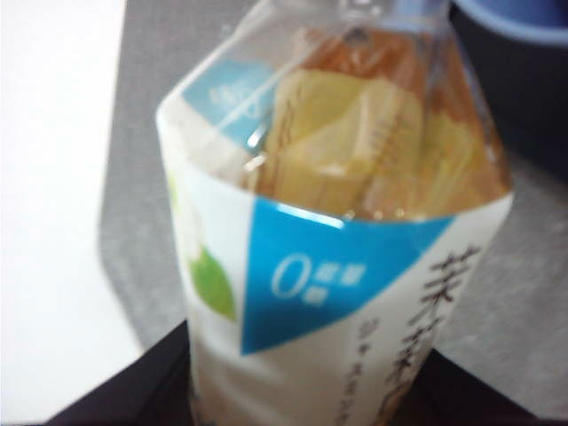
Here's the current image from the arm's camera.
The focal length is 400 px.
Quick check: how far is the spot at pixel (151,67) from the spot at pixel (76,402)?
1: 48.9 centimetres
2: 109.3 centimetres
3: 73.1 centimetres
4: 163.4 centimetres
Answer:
1
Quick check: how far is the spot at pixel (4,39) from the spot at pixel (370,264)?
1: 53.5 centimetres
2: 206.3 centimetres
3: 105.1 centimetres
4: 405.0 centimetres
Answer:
1
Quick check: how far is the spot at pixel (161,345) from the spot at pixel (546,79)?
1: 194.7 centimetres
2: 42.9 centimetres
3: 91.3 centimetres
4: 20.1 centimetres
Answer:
4
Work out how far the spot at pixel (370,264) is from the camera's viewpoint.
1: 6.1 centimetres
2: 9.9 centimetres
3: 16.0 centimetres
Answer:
1
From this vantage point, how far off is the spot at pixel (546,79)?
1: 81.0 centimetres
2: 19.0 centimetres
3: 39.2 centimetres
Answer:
2
